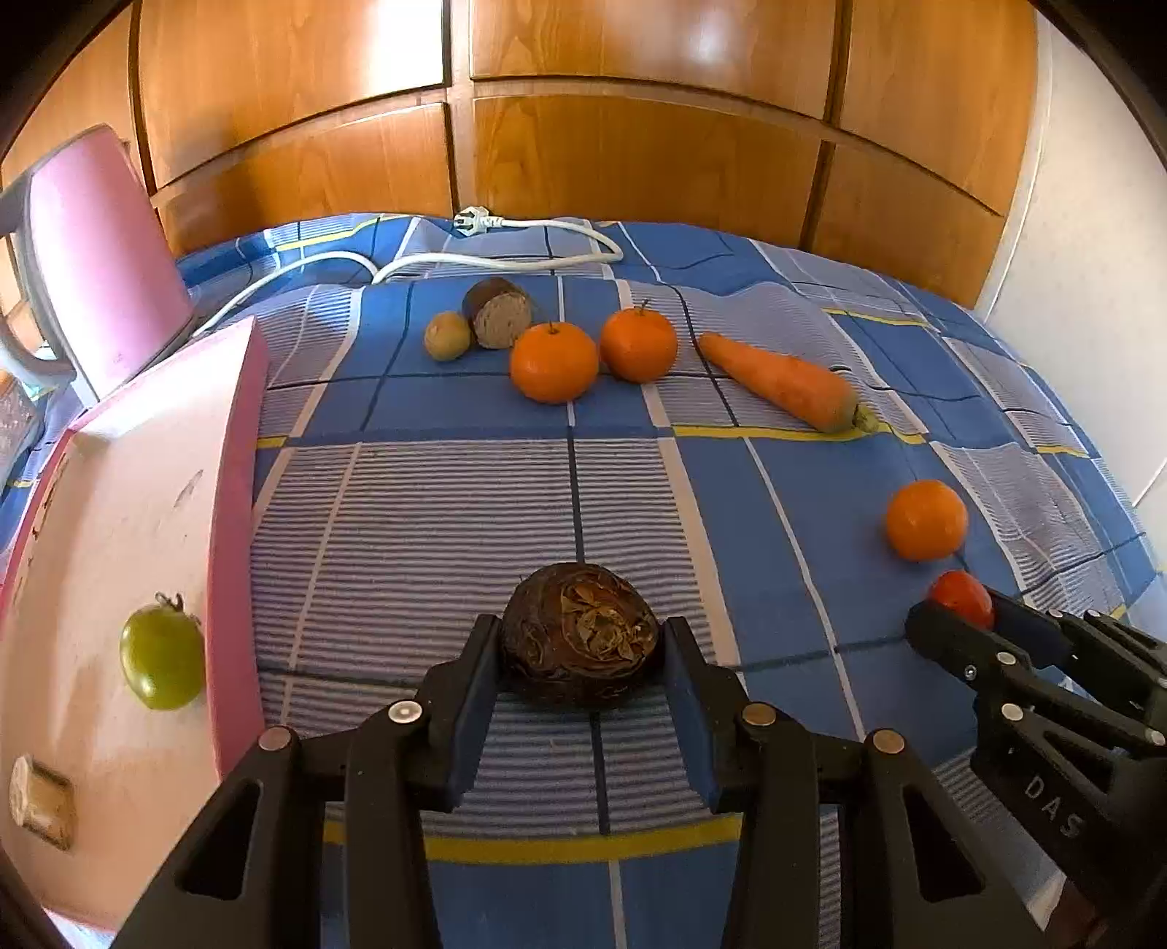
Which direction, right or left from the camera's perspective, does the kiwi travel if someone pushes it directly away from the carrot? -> left
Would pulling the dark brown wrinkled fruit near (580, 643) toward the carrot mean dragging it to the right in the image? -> yes
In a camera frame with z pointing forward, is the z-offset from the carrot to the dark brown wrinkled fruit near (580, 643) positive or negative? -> negative
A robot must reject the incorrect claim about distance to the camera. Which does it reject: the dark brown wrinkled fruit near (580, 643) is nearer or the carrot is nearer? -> the carrot is nearer
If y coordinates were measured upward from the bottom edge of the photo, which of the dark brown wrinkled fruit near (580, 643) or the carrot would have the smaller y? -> the dark brown wrinkled fruit
